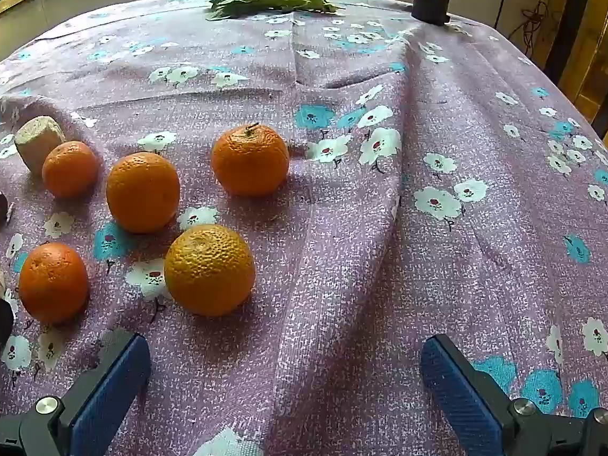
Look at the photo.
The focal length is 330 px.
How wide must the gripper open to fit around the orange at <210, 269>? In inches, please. 1.3 in
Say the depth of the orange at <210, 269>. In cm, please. 10.4 cm
